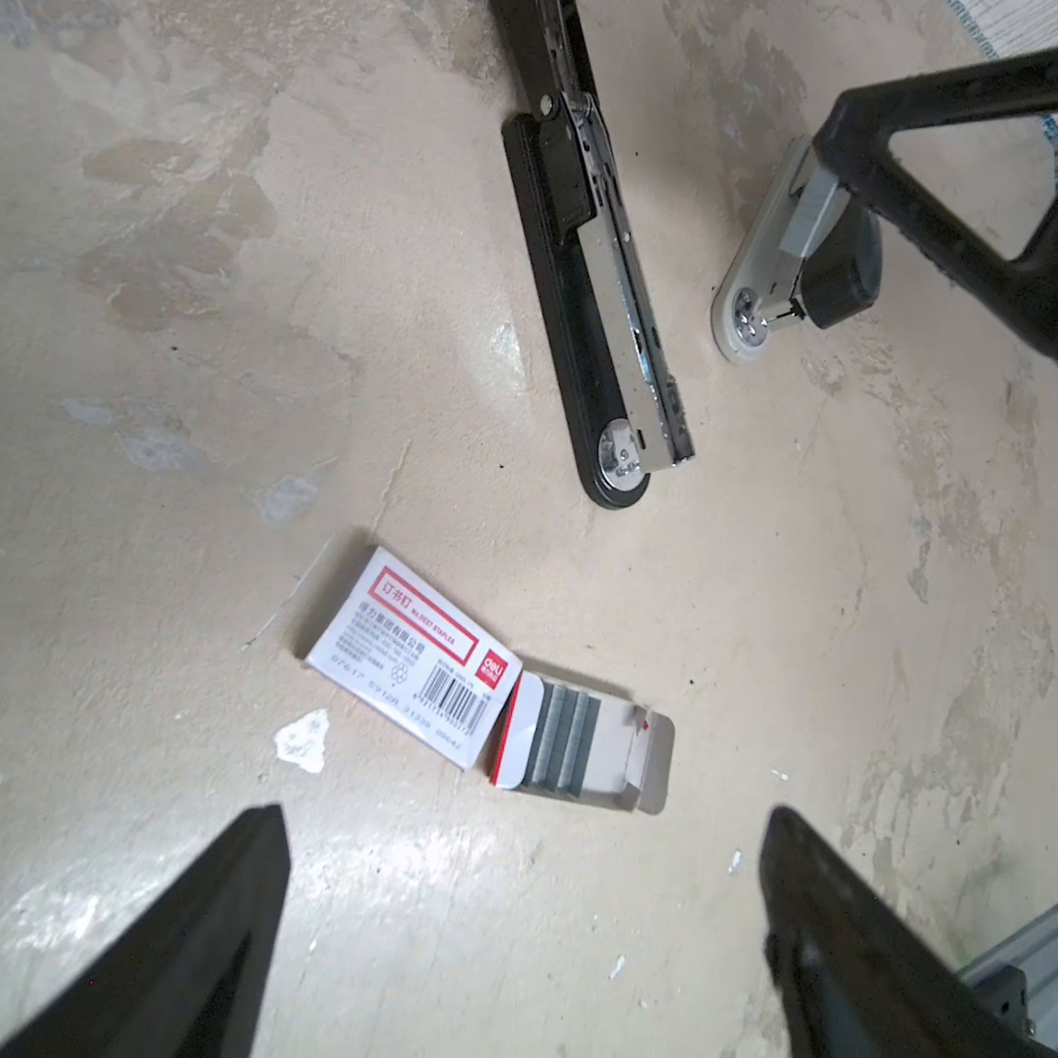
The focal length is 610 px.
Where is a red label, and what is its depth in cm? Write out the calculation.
Pixel: (392, 591)
Edges: (377, 579), (471, 654)
Apparent size = sqrt((471 - 377)^2 + (654 - 579)^2) = 120 px
Physical size: about 4.1 cm
Depth = focal length * physical size / apparent size = 610 * 4.1 / 120 = 20.8 cm
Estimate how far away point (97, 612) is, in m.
0.162
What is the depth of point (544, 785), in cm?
23.0
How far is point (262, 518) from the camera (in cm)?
18.6
